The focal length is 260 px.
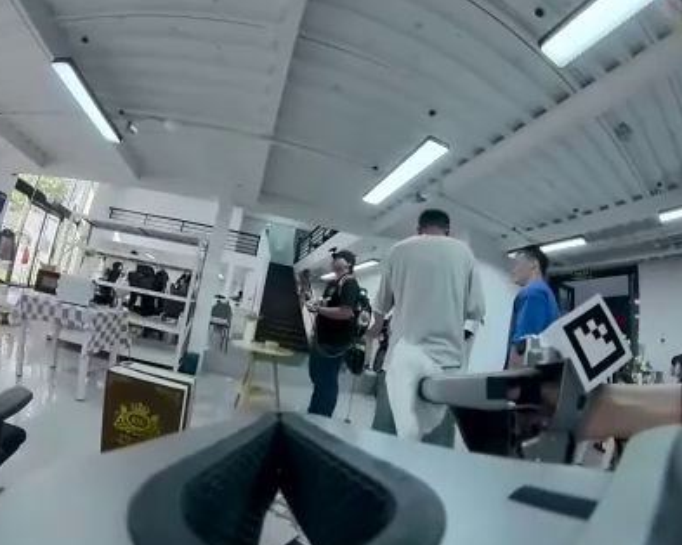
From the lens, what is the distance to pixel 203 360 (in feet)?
11.056

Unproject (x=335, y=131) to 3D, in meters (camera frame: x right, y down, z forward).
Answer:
(-0.007, -1.410, 2.486)

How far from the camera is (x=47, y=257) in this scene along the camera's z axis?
341.8cm

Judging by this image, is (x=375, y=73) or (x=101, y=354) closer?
(x=375, y=73)

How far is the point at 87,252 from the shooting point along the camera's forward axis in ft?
5.567

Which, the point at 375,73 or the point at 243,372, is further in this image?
the point at 243,372

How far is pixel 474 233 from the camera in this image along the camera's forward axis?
4235 mm

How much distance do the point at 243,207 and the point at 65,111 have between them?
9.049 feet

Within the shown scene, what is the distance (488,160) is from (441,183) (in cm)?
69.3

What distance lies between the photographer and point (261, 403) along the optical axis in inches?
99.59

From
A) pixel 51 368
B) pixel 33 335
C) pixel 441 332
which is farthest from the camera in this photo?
pixel 33 335

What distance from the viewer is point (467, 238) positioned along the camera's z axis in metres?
4.158

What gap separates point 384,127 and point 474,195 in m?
1.631

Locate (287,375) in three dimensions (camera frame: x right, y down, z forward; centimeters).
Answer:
(-82.3, 167.6, 397.0)

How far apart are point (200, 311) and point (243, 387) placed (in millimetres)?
1632

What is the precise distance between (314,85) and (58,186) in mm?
5739

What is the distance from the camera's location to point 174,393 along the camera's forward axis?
13.95 inches

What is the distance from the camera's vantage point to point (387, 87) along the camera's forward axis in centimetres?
192.3

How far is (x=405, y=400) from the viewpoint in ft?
0.740

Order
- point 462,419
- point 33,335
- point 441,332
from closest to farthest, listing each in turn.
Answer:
point 462,419
point 441,332
point 33,335

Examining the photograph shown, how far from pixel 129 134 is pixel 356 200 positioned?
3.206m

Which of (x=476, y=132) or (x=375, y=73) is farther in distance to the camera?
(x=476, y=132)

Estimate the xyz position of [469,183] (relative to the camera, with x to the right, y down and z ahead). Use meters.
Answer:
(1.463, -0.994, 2.876)
